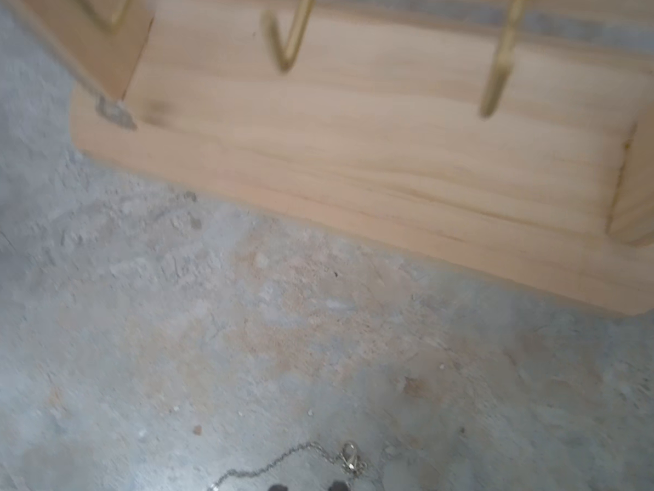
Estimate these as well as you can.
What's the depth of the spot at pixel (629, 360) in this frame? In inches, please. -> Depth: 5.4 in.
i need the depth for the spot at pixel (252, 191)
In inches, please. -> About 5.9 in from the camera.
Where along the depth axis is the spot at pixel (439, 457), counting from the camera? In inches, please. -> The camera is 5.2 in from the spot at pixel (439, 457).
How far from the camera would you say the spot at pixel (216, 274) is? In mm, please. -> Approximately 158 mm.
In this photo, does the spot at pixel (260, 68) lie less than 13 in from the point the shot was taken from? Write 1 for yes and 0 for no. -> 1
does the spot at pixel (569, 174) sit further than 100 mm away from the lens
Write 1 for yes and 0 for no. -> 1
